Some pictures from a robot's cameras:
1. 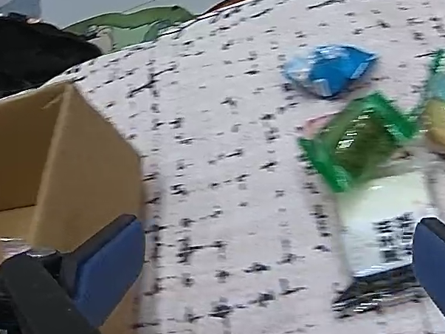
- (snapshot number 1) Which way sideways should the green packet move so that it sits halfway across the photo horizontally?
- left
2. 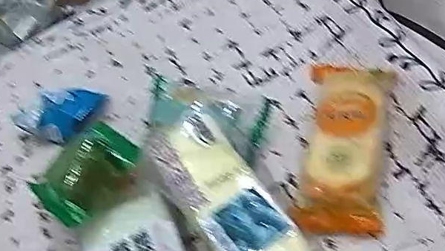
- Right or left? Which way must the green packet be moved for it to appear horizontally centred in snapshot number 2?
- right
